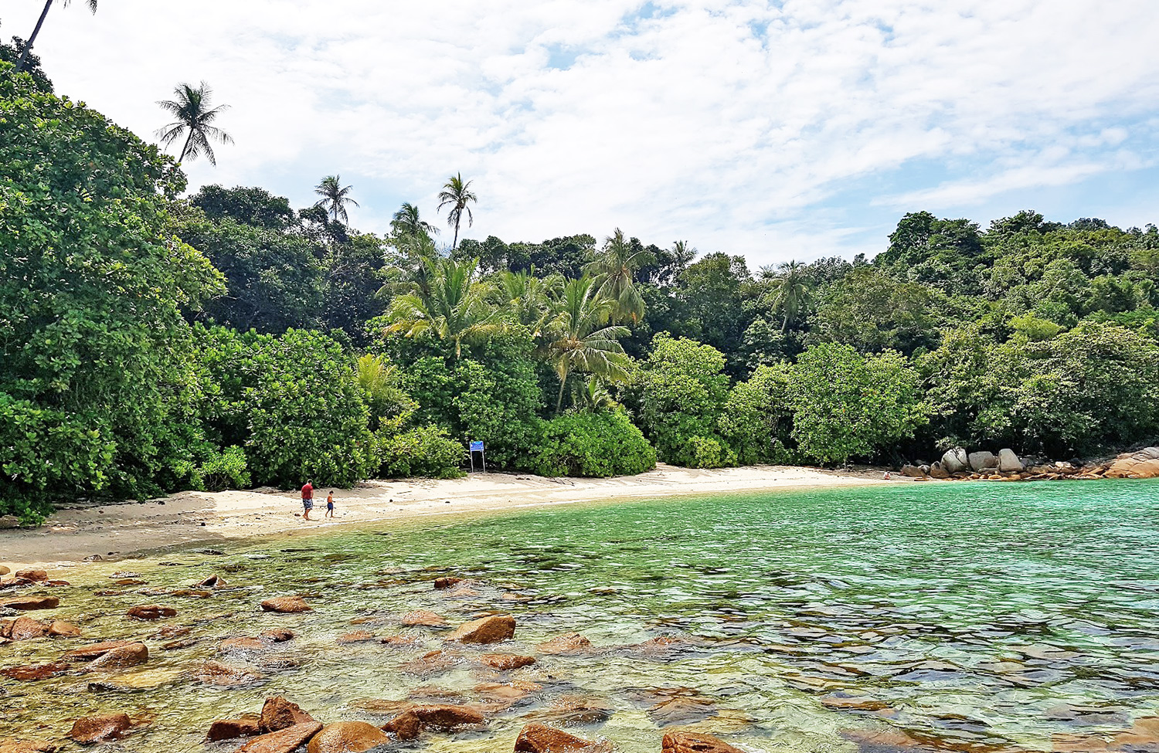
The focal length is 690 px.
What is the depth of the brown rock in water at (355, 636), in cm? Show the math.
Endpoints: (336, 639), (373, 634)
Actual size ≈ 37.5 cm
Size in the image = √((373 − 336)² + (639 − 634)²) = 37 px
Distance = focal length × actual size / size in the image = 690 × 37.5 / 37 = 699.3 cm
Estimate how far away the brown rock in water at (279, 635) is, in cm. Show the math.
Endpoints: (259, 635), (294, 635)
Actual size ≈ 34.5 cm
Size in the image = 294 − 259 = 35 px
Distance = focal length × actual size / size in the image = 690 × 34.5 / 35 = 680.1 cm
